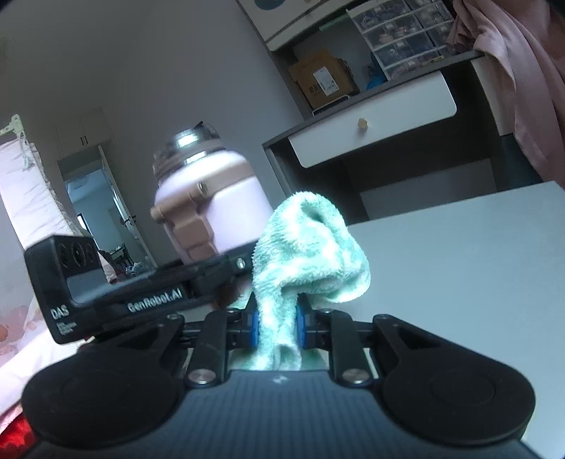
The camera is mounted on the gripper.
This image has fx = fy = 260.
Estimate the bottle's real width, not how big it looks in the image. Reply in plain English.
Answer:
Close to 7.5 cm.
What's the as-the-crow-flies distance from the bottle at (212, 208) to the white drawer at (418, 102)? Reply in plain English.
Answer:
I get 66.9 cm.
